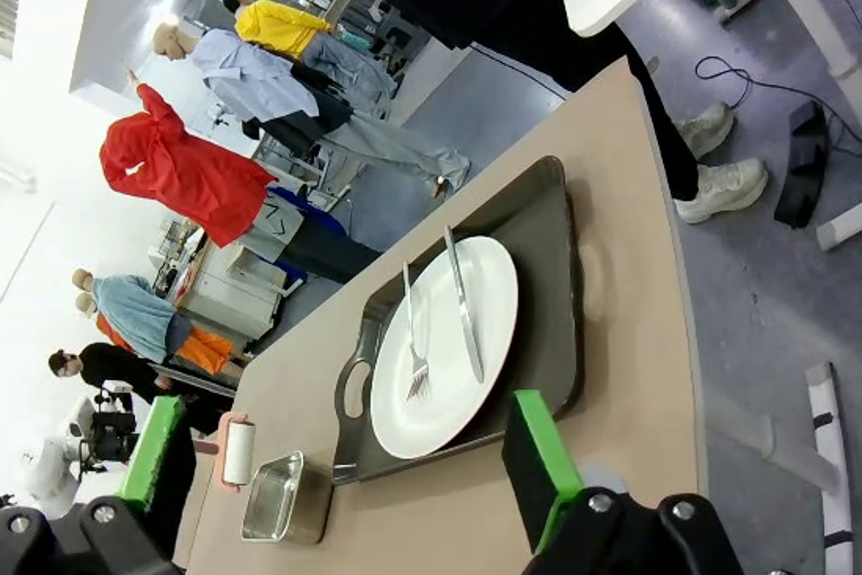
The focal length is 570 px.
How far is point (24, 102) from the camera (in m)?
4.197
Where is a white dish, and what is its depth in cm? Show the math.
Pixel: (413, 426)
Opposite edges: (396, 457), (493, 238)
Size in pixels = √((493 - 396)² + (457 - 238)²) = 240 px
Physical size ≈ 25.6 cm
Depth = focal length × physical size / size in pixels = 570 × 25.6 / 240 = 60.8 cm
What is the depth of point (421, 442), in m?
0.552
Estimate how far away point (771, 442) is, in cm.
63.5
